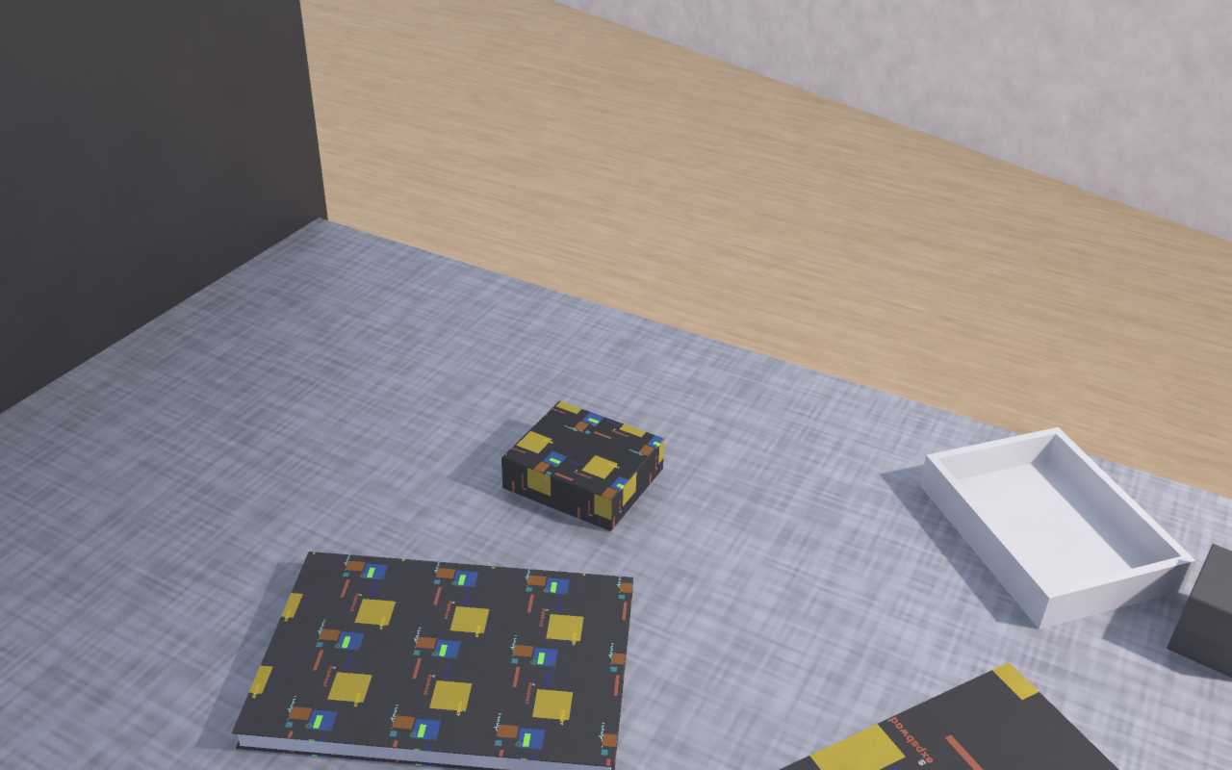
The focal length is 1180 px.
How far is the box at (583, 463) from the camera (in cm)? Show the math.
Actual span ~ 9.1 cm
Endpoints: (521, 438), (646, 488)
Span in pixels = sqrt((646 - 521)**2 + (488 - 438)**2) = 135 px
Distance = focal length * actual span / span in pixels = 1180 * 9.1 / 135 = 79.5 cm
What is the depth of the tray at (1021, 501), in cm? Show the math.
Actual span ~ 14.5 cm
Endpoints: (964, 446), (1127, 604)
Span in pixels = sqrt((1127 - 964)**2 + (604 - 446)**2) = 227 px
Distance = focal length * actual span / span in pixels = 1180 * 14.5 / 227 = 75.4 cm
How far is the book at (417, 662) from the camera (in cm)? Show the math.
Actual span ~ 20.0 cm
Endpoints: (266, 650), (622, 679)
Span in pixels = sqrt((622 - 266)**2 + (679 - 650)**2) = 357 px
Distance = focal length * actual span / span in pixels = 1180 * 20.0 / 357 = 66.1 cm
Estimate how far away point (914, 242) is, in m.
2.915
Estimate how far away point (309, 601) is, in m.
0.694
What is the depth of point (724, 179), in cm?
317.0
